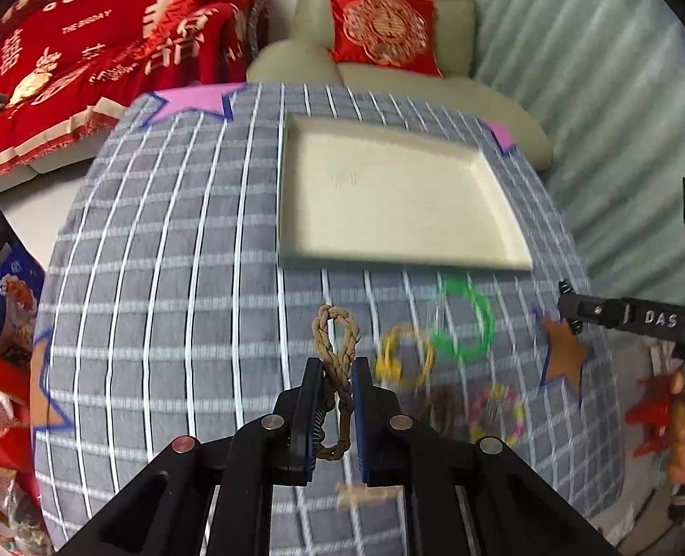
- excess range of the spot at (452, 137) relative to the spot at (258, 113): 0.076 m
- range to the spot at (224, 316): 0.222 m
- the spot at (352, 145) depth (from camera): 0.353 m
- the spot at (337, 44) depth (from camera): 0.743 m
- the spot at (147, 337) distance from viewpoint: 0.198 m
- the spot at (101, 393) camera depth: 0.164 m
